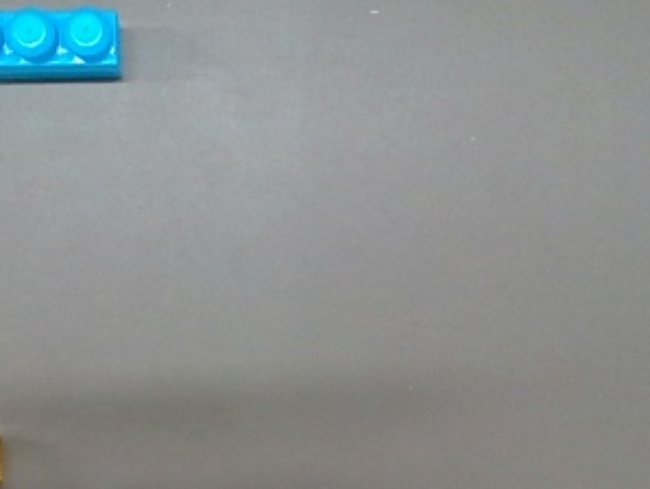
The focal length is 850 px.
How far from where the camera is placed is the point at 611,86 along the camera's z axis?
58.6 centimetres

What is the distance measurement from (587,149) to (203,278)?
0.264 metres

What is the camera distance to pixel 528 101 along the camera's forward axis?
0.578m

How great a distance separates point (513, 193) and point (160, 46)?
0.246 meters

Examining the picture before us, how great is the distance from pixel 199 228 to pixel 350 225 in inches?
3.85

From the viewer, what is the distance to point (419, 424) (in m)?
0.573

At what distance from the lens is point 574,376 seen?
59.0cm

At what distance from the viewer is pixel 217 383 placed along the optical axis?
1.805 ft

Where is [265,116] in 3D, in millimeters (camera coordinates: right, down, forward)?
(-40, -80, 550)

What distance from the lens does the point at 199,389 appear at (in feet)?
1.800

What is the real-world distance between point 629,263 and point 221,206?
27.4 centimetres

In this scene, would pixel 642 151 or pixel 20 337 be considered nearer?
pixel 20 337

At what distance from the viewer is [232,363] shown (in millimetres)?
551

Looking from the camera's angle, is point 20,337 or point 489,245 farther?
point 489,245

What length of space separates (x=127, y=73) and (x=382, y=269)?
8.11 inches

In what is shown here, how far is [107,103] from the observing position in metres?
0.534

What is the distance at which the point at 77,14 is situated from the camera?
48.4 cm

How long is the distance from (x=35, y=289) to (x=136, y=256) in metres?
0.068

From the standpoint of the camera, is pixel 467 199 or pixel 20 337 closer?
pixel 20 337

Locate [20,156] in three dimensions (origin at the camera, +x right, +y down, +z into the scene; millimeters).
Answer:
(-193, -56, 526)

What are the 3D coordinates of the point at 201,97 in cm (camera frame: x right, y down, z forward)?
(-7.9, -9.2, 54.3)
